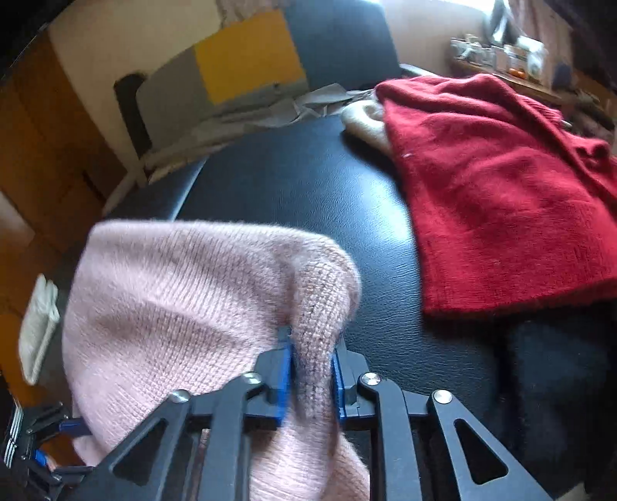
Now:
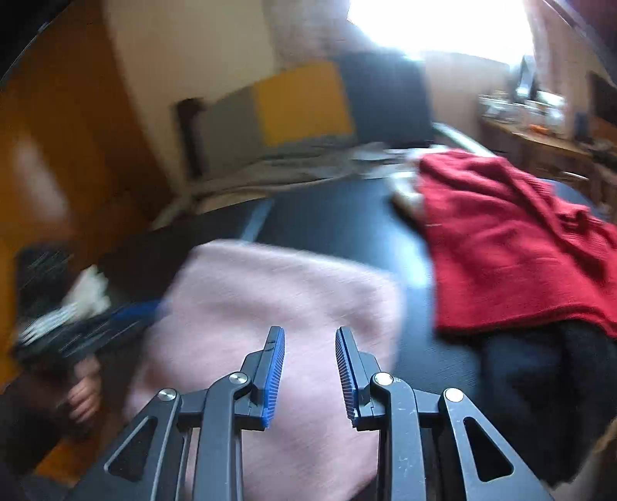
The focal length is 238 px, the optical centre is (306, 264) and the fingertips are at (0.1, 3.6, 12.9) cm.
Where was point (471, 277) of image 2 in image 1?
[471, 226]
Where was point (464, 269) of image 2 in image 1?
[458, 215]
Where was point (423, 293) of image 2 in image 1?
[401, 252]
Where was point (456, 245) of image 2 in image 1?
[443, 180]
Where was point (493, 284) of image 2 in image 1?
[504, 237]
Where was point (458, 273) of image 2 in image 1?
[451, 220]
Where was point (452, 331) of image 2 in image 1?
[454, 313]
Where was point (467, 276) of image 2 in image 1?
[466, 224]
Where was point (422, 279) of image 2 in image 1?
[397, 233]
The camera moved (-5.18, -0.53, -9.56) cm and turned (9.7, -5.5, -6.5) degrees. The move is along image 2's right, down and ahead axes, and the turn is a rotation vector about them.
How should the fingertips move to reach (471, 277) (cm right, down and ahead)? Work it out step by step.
In image 1: (471, 226)
Lens distortion: too large to triangulate
Estimated depth ≈ 24.7 cm
Right of the camera ≈ 20.7 cm
Down from the camera ≈ 1.6 cm
Offset = (right, down, depth) - fingertips = (20.7, 1.6, 24.7) - (0.1, 3.6, 12.9) = (20.6, -2.0, 11.8) cm
Between the fingers? no
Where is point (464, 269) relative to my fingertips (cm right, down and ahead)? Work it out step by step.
In image 1: (458, 215)
Lens distortion: too large to triangulate
Estimated depth ≈ 26.0 cm
Right of the camera ≈ 20.4 cm
Down from the camera ≈ 0.7 cm
Offset = (right, down, depth) - fingertips = (20.4, 0.7, 26.0) - (0.1, 3.6, 12.9) = (20.3, -2.9, 13.1) cm
Between the fingers? no
